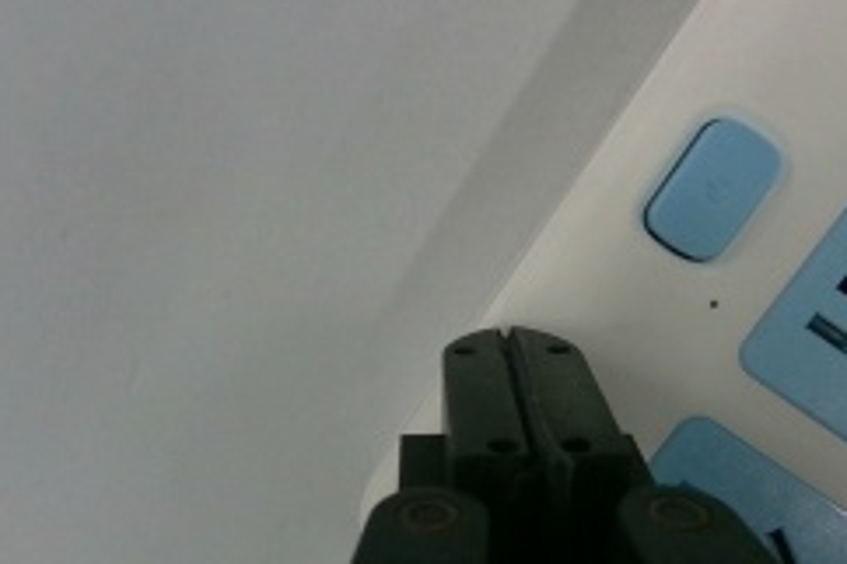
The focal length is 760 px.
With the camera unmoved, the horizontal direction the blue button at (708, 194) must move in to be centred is left.
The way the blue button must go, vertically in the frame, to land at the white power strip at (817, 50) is up.
